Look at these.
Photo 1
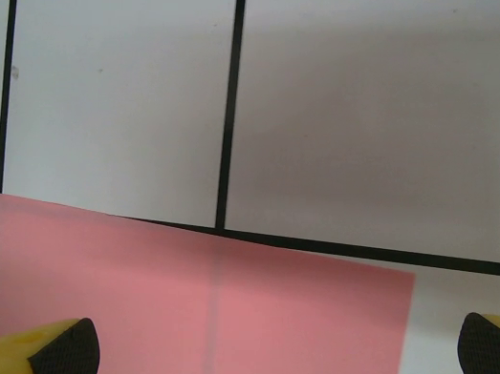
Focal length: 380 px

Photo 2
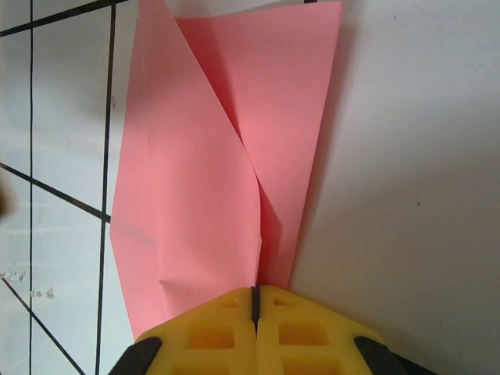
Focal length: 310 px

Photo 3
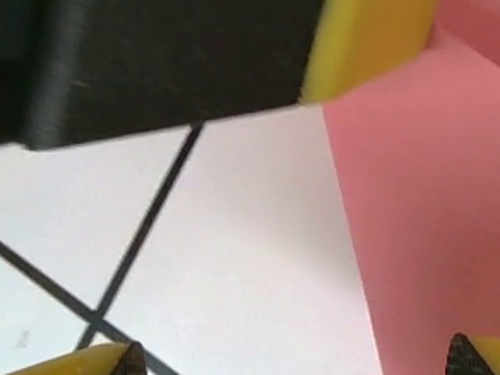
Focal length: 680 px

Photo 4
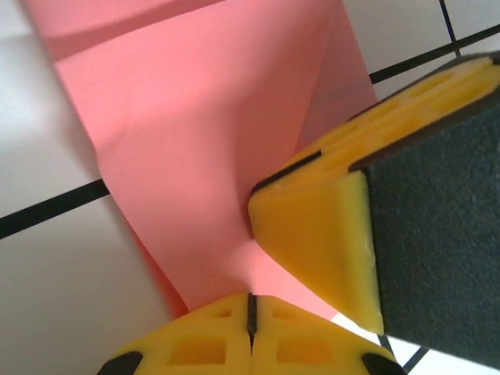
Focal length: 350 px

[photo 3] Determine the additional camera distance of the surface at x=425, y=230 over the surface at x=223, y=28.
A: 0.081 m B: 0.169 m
A
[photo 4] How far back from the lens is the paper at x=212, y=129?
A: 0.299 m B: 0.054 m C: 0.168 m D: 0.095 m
D
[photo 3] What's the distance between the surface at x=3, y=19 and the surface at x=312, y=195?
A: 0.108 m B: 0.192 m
A
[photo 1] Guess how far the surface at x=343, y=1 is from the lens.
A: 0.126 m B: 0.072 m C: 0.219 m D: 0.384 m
A
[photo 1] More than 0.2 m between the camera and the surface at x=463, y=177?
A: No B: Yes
A
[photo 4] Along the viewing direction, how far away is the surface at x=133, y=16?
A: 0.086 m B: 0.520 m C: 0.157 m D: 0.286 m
A
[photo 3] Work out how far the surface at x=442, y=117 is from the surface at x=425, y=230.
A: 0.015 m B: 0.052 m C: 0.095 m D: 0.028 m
D
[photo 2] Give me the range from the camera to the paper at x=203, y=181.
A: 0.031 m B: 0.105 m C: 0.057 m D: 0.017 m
B
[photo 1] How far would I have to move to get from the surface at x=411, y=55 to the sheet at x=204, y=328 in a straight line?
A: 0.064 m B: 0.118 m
B
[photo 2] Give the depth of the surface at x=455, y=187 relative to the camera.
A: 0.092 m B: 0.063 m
B
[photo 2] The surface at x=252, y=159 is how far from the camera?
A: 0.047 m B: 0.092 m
B
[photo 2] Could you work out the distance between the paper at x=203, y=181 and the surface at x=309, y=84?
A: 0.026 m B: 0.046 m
B
